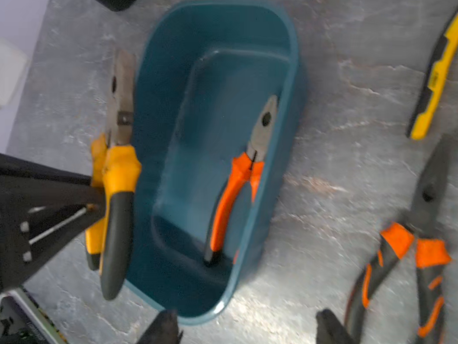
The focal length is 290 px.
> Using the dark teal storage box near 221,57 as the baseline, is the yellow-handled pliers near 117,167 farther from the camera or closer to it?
Closer.
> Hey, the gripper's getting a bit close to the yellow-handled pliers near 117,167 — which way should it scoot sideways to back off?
Right.
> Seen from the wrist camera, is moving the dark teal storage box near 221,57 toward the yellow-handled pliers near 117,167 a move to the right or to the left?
Left.
